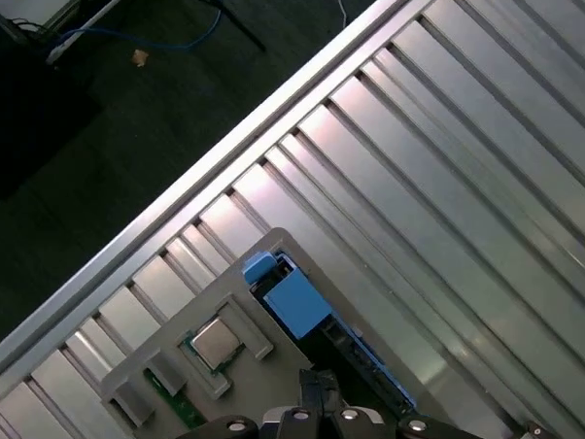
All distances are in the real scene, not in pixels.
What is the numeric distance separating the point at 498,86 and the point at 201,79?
1.02m

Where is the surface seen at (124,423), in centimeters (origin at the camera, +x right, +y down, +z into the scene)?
(-13.0, 15.8, 29.2)

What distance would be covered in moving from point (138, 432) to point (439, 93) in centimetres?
39.5

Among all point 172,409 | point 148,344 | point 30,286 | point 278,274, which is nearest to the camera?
point 278,274

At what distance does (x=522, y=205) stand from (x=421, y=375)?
0.17 meters

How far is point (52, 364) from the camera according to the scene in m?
0.32

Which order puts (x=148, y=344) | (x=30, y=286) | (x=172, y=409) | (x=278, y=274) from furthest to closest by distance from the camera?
(x=30, y=286), (x=148, y=344), (x=172, y=409), (x=278, y=274)

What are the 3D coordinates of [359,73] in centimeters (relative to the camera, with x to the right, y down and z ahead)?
(6.1, -13.5, 35.6)

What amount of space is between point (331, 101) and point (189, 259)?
7.51 inches

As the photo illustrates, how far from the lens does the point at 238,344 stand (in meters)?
0.32

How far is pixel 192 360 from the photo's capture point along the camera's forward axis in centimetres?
31.1

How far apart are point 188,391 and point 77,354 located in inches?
4.03

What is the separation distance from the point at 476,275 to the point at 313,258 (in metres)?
0.14

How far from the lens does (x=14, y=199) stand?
1157 millimetres

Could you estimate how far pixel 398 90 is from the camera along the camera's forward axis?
1.143 ft

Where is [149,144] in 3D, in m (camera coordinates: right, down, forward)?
(-0.438, -0.230, 1.173)

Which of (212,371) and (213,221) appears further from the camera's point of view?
(213,221)

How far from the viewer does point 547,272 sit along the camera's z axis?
333 millimetres

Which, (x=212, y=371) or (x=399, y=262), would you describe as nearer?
(x=212, y=371)

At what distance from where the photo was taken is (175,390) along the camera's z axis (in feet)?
0.97

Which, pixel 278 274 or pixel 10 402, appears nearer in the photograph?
pixel 278 274

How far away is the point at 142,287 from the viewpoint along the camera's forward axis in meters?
0.33

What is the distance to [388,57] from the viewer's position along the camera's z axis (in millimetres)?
352
